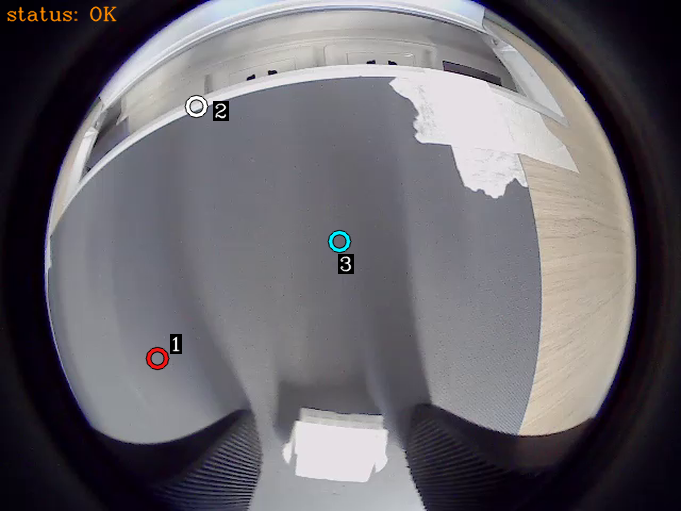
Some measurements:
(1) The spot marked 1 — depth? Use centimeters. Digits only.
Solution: 7.6
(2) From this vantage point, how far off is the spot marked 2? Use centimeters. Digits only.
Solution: 7.8
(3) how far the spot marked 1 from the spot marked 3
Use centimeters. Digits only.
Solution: 7.3
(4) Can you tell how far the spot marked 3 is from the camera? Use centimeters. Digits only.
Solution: 7.8
